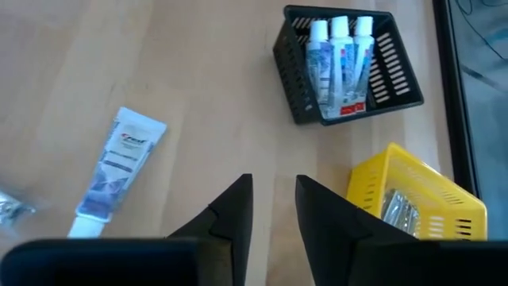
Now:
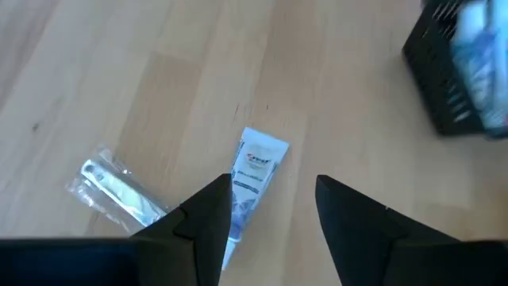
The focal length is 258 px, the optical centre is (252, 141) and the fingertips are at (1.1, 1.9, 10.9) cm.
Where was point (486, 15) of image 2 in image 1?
[328, 31]
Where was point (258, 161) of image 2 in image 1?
[133, 141]
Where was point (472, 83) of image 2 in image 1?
[319, 82]
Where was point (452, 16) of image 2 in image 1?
[307, 27]
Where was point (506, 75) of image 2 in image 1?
[340, 79]
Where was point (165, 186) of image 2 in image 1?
[16, 169]
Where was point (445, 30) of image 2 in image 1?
[300, 37]
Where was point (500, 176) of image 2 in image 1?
[335, 155]
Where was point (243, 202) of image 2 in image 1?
[113, 182]
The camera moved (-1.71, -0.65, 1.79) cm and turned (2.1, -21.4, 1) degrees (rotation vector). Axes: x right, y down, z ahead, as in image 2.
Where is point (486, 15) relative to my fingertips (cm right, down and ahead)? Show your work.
In image 1: (328, 31)
Lens distortion: small
Without the rotation = (328, 31) rotated by (-2.1, 21.4, -1) degrees = (447, 18)
Shift in x = 447 - 486 = -39 px
Pixels from centre = 447 - 252 = 195 px
Depth = (focal length * move right - pixels from centre * move ahead) / shift = (258 * (-1.71) - 195 * 1.79) / (-39) = (-441.18 - 349.05) / (-39) = -790.23 / (-39) = 20.3 cm
Right of the camera ~ 18.6 cm
Down from the camera ~ -10.0 cm
Offset = (right, down, depth) - fingertips = (18.6, -10.0, 20.3) - (1.1, 1.9, 10.9) = (17.5, -11.9, 9.4) cm
Between the fingers? no
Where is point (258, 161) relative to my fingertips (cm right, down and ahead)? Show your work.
In image 1: (133, 141)
Lens distortion: small
Without the rotation = (133, 141) rotated by (-2.1, 21.4, -1) degrees = (237, 151)
Shift in x = 237 - 258 = -21 px
Pixels from centre = 237 - 252 = -15 px
Depth = (focal length * move right - pixels from centre * move ahead) / shift = (258 * (-1.71) - (-15) * 1.79) / (-21) = (-441.18 - (-26.85)) / (-21) = -414.33 / (-21) = 19.7 cm
Right of the camera = (x - centre x) * depth / focal length = (258 - 252) * 19.7 / 258 = 0.5 cm
Down from the camera = (y - centre y) * depth / focal length = (161 - 141) * 19.7 / 258 = 1.5 cm
Offset = (right, down, depth) - fingertips = (0.5, 1.5, 19.7) - (1.1, 1.9, 10.9) = (-0.6, -0.4, 8.8) cm
Between the fingers? no
